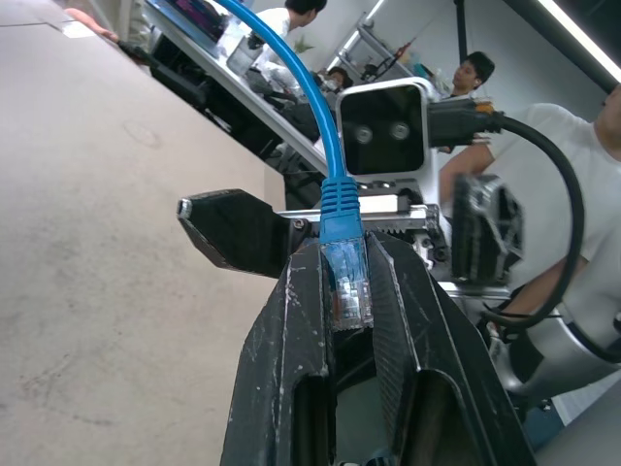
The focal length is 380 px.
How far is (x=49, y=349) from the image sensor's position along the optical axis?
222mm

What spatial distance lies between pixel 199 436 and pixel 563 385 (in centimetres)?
29.0

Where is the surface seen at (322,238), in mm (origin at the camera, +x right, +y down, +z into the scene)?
(3, 1, 105)

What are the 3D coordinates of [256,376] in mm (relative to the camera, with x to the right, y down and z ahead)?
(-9, 23, 62)

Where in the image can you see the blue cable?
(335, 208)

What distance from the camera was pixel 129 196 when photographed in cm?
38.5

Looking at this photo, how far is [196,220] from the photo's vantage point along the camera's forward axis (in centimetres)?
13.2

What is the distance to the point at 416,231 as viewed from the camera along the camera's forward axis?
0.16 metres

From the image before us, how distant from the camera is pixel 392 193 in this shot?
170 millimetres

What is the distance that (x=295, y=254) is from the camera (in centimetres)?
9.2

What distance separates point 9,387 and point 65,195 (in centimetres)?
17.6

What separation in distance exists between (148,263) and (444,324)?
1.029 feet

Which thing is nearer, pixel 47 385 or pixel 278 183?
pixel 47 385

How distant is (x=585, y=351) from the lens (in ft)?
0.98

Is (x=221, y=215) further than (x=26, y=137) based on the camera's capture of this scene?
No

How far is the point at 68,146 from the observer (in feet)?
1.22

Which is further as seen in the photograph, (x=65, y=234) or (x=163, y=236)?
(x=163, y=236)

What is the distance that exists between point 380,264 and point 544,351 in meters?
0.30
